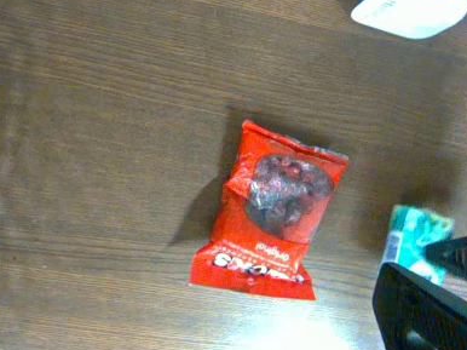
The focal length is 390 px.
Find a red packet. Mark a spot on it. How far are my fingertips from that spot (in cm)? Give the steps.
Where the fingertips would meet: at (182, 288), depth ≈ 9.5 cm
Red packet: at (287, 173), depth ≈ 37.0 cm
Forward = object depth − fingertip depth = 37.0 − 9.5 = 27.5 cm
Right of the fingertips ≈ 9.6 cm
Down from the fingertips ≈ -1.0 cm
Straight-line distance = √(forward² + right² + down²) = √(27.5² + 9.6² + (-1.0)²) = 29.1 cm
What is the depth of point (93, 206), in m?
0.384
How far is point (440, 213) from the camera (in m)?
0.420
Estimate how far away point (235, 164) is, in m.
0.380
